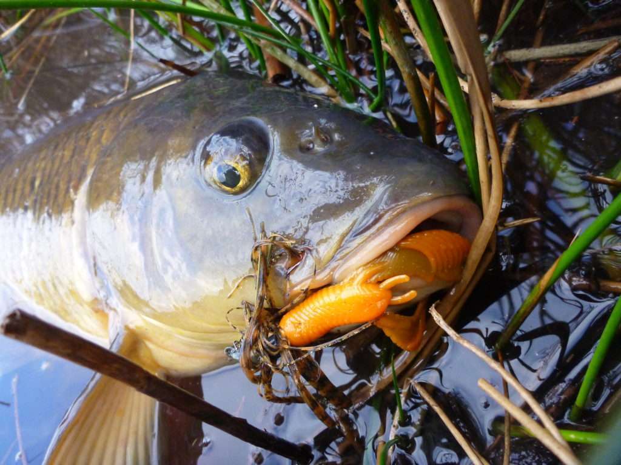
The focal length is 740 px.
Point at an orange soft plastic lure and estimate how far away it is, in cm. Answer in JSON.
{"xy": [379, 294], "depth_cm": 23.1}
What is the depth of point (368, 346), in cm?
29.3
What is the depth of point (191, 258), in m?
0.27
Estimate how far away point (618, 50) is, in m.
0.29
